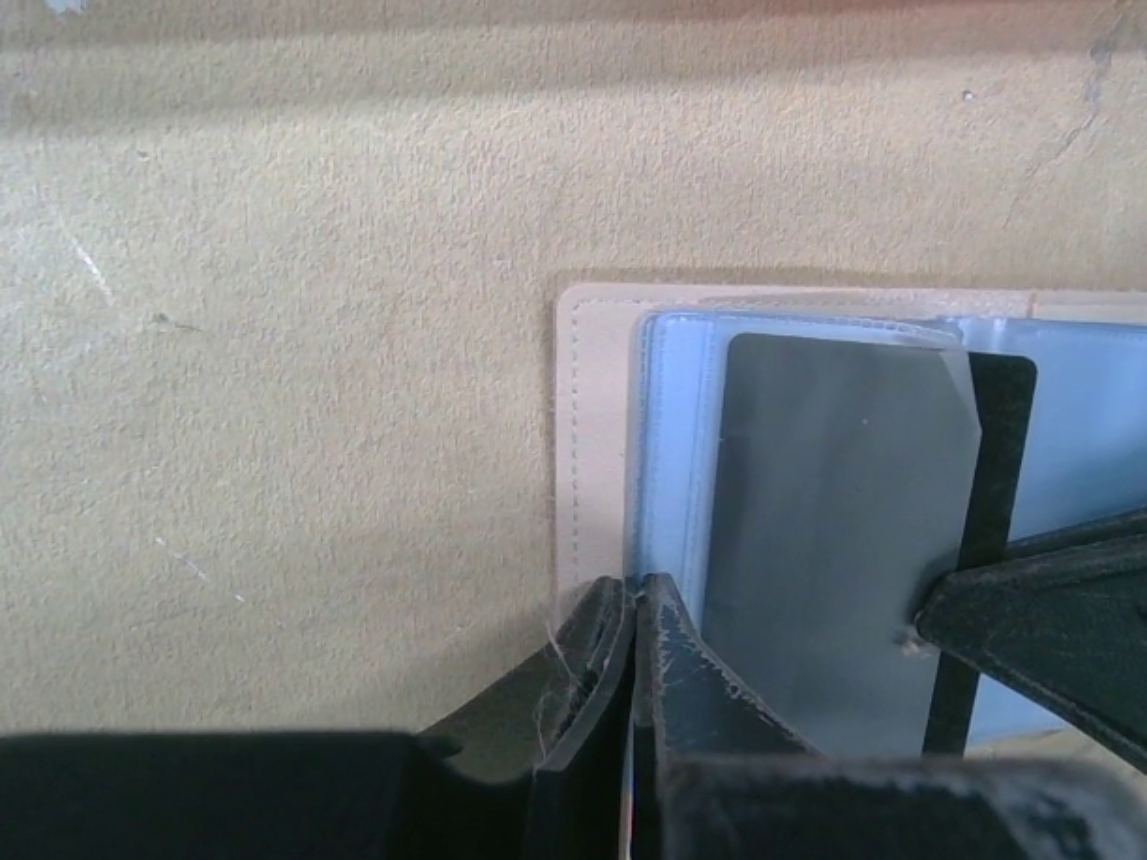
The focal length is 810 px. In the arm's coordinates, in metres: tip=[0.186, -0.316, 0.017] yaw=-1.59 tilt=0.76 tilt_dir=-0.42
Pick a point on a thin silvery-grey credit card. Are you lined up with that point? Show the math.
Thin silvery-grey credit card: at (829, 525)
Going straight down, the gripper lands at: (625, 582)
Offset right in the picture ≈ 0.040 m
Offset up in the picture ≈ 0.010 m
Picture right, in the arm's axes = (cos(yaw), sin(yaw)) = (cos(-1.59), sin(-1.59)) = (-0.019, -1.000)
Picture up, in the arm's axes = (-sin(yaw), cos(yaw)) = (1.000, -0.019)
Move = offset right × picture right + offset up × picture up = 0.040 × (-0.019, -1.000) + 0.010 × (1.000, -0.019) = (0.009, -0.040) m
Goal = tip + move = (0.186, -0.316) + (0.009, -0.040) = (0.195, -0.356) m
Length of the move = √(0.009² + (-0.040)²) = 0.041 m
Lined up (within 0.02 m)? 0.041 ≥ 0.02, so no
